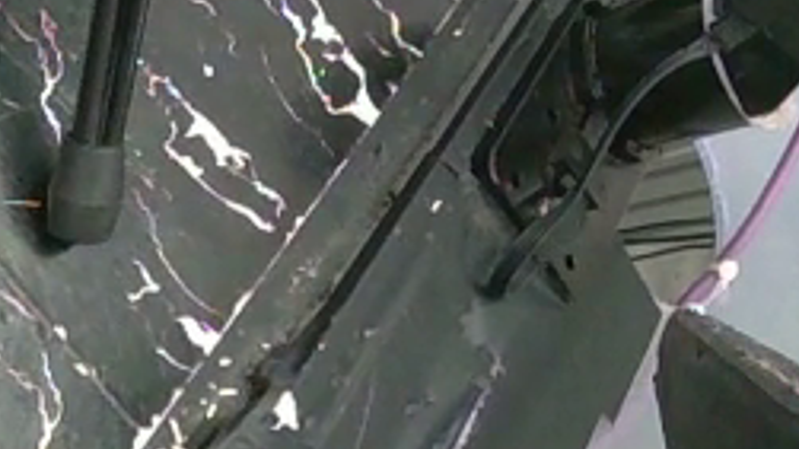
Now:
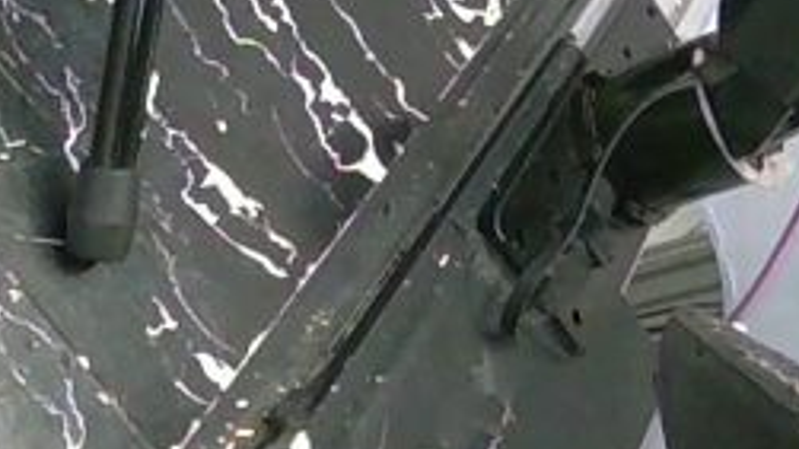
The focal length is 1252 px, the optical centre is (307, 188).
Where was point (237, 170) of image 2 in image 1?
[223, 117]
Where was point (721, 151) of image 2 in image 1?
[731, 102]
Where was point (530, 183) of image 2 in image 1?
[526, 120]
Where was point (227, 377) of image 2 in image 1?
[211, 340]
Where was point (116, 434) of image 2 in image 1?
[94, 407]
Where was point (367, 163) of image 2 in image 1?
[359, 106]
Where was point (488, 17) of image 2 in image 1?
out of view
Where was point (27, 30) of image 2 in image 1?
out of view
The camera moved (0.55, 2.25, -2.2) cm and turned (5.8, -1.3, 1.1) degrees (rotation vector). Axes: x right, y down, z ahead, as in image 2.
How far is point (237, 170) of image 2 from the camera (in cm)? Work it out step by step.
Match in image 1: (223, 117)
Lens distortion: small
Corrected for the turn = (223, 117) rotated by (-5.8, 1.3, -1.1) degrees = (251, 245)
Shift in y = 245 - 170 = 75 px
Pixels from centre = 245 - 188 = 57 px
Depth = (focal length * move down - pixels from centre * move ahead) / shift = (1252 * 2.25 - 57 * (-2.2)) / 75 = (2817 - (-125.4)) / 75 = 2942.4 / 75 = 39.2 cm
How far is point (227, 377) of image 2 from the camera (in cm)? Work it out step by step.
Match in image 1: (211, 340)
Lens distortion: small
Corrected for the turn = (211, 340) rotated by (-5.8, 1.3, -1.1) degrees = (242, 472)
Shift in y = 472 - 377 = 95 px
Pixels from centre = 472 - 188 = 284 px
Depth = (focal length * move down - pixels from centre * move ahead) / shift = (1252 * 2.25 - 284 * (-2.2)) / 95 = (2817 - (-624.8)) / 95 = 3441.8 / 95 = 36.2 cm
